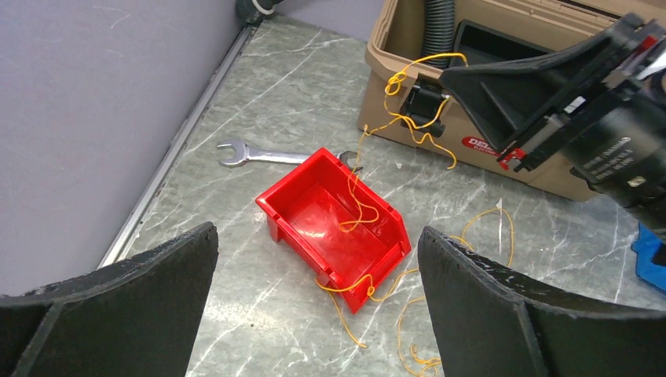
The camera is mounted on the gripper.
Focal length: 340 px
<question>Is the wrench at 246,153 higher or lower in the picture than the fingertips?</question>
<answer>higher</answer>
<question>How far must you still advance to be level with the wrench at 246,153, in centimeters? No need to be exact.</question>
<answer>29 cm</answer>
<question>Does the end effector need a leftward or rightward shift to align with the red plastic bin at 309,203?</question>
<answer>left</answer>
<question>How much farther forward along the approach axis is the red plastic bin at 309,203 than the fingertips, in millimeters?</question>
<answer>222 mm</answer>
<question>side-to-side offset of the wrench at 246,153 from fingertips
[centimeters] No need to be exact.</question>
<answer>13 cm to the left</answer>
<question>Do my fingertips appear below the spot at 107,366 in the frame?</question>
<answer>no</answer>
